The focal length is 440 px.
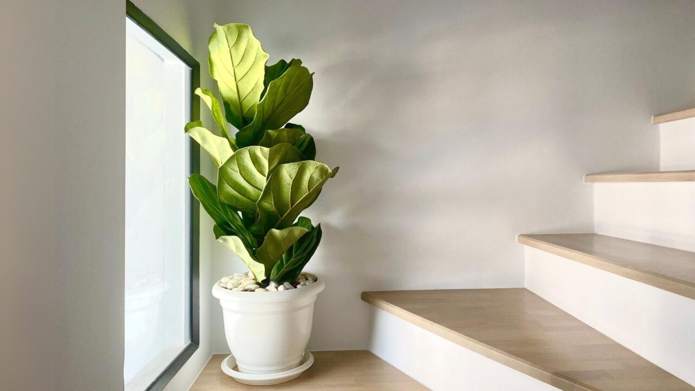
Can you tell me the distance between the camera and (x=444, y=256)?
2.09m

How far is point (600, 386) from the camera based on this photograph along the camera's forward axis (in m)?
1.10

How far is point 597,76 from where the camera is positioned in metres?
2.15

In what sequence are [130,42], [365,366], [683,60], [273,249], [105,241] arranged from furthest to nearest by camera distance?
[683,60], [365,366], [273,249], [130,42], [105,241]

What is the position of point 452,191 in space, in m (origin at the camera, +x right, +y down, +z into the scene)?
(0.50, -0.02, 2.10)

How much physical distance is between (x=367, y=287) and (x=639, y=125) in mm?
1557

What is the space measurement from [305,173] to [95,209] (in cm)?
62

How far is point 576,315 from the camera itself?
1643 millimetres

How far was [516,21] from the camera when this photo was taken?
6.95 ft

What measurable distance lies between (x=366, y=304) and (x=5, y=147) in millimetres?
1601

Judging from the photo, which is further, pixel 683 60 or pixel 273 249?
pixel 683 60

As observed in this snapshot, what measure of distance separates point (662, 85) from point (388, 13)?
1401 mm

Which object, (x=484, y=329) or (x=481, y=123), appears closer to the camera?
(x=484, y=329)

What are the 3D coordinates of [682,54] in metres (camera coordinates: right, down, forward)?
(1.65, -0.69, 2.16)

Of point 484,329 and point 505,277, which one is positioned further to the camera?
point 505,277

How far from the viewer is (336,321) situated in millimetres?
2035

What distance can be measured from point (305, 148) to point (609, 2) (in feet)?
5.51

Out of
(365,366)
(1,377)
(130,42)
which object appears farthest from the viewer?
(365,366)

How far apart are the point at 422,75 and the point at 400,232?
2.46 ft

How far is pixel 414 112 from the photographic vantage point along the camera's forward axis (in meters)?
2.07

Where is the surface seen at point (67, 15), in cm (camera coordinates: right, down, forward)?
(-55, -35, 86)

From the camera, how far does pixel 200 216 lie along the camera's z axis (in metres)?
1.81

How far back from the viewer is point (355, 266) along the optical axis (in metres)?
2.05
